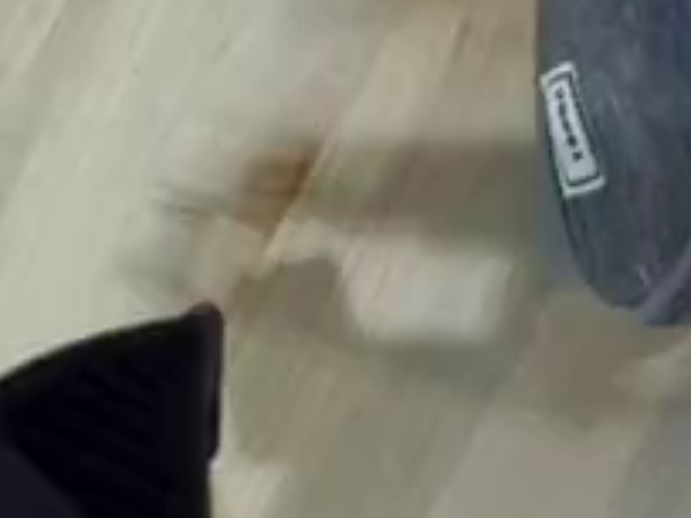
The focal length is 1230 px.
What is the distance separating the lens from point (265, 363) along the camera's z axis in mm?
423

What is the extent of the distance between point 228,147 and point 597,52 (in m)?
0.132

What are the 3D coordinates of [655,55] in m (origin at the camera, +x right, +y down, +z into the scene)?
(0.079, -0.052, 0.329)

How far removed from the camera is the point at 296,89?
0.424 meters

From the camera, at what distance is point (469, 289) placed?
41.7cm

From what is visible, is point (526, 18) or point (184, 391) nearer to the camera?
point (184, 391)

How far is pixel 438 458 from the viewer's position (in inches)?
16.41

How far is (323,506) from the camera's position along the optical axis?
420 millimetres

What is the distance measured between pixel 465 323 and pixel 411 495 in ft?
0.200

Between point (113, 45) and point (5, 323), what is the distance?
0.349ft

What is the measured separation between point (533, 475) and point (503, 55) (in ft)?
0.456

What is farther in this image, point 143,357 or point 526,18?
point 526,18

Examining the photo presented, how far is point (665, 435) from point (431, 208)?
105 millimetres

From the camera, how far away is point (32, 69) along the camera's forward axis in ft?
1.423

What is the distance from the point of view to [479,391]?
41.6 centimetres

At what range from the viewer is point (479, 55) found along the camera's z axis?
0.418 metres

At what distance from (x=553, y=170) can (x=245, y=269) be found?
0.109 metres

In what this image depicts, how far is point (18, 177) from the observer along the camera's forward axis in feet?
1.422

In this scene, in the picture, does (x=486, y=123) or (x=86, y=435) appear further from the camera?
(x=486, y=123)

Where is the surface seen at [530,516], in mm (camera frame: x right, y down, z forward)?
(60, 85, 413)

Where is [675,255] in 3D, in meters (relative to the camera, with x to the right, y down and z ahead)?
(0.087, -0.001, 0.340)
